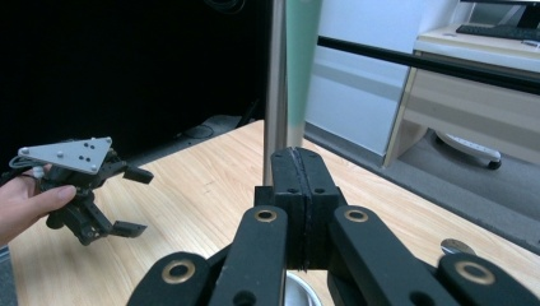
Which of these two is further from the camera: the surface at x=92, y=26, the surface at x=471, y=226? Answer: surface at x=92, y=26
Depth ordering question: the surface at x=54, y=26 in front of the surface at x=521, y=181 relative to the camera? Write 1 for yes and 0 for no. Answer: 1
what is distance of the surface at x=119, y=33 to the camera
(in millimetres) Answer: 1307
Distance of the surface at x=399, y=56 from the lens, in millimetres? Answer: 1075
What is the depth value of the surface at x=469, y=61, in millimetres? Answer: 1140
